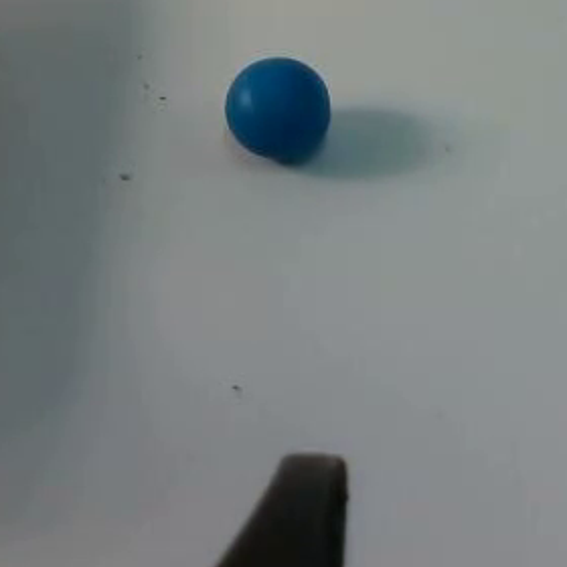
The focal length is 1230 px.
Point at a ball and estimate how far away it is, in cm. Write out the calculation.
Position in the image: (278, 110)
Opposite edges: (227, 91), (329, 125)
Size in the image = sqrt((329 - 227)^2 + (125 - 91)^2) = 108 px
True size ≈ 4.3 cm
Depth = focal length * true size / size in the image = 1230 * 4.3 / 108 = 49.0 cm
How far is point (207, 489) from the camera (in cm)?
42.6
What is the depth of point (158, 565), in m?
0.408
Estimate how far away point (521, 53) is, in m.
0.562
